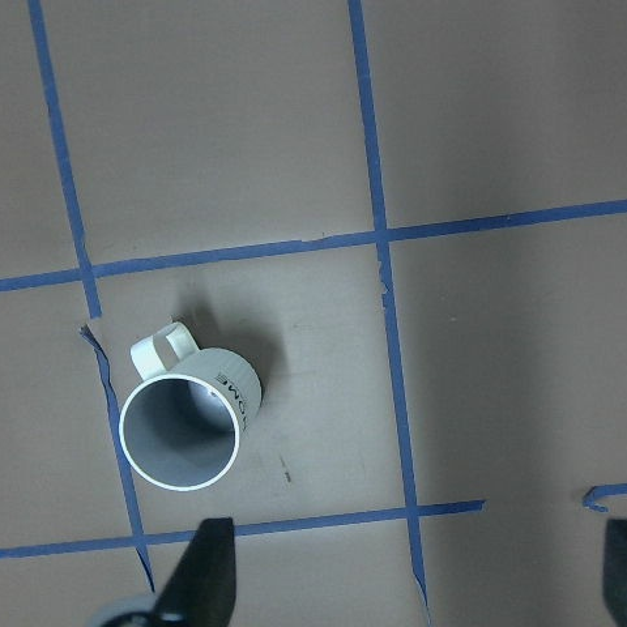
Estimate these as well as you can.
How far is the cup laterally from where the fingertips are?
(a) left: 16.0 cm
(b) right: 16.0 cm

a

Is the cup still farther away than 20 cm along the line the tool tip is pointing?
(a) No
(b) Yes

b

